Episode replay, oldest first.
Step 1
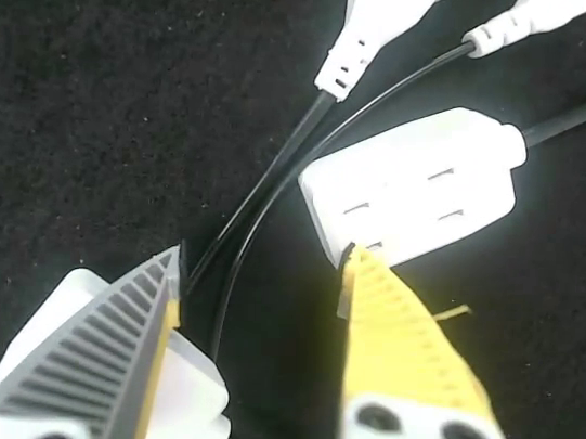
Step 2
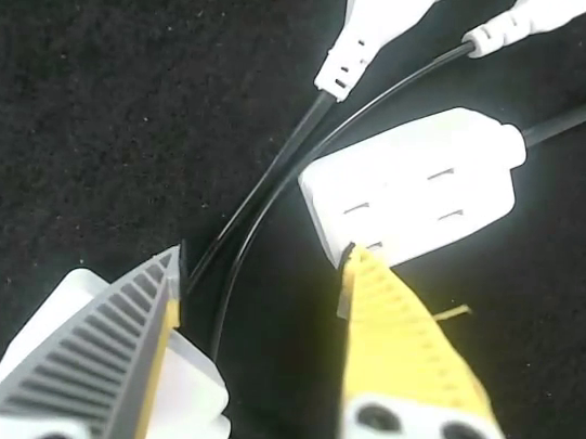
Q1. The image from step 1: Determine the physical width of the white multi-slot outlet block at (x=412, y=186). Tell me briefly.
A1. Looks like 30 millimetres.

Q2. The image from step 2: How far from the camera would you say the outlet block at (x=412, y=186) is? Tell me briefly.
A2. 119 millimetres from the camera.

